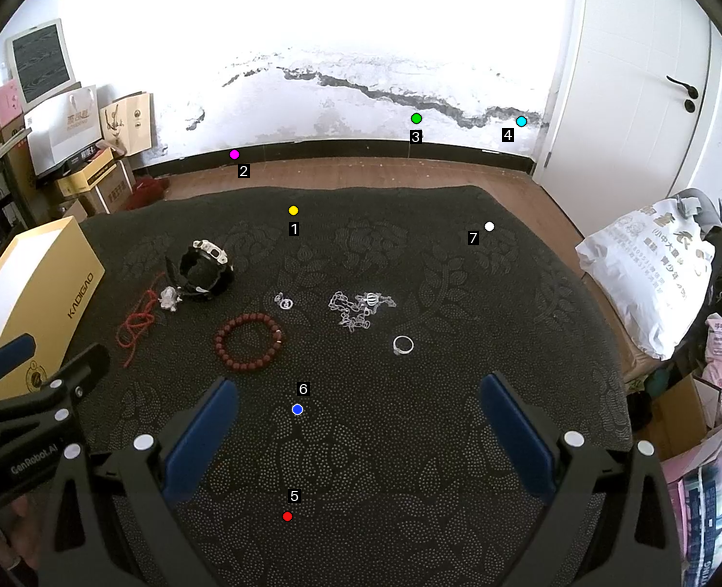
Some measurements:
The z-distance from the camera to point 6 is 228 mm.
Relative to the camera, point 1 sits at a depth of 406 mm.
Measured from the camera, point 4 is 1321 mm away.
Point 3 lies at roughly 1347 mm from the camera.
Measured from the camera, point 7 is 401 mm away.
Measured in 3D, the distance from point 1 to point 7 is 286 mm.
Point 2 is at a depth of 1406 mm.
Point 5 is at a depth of 170 mm.
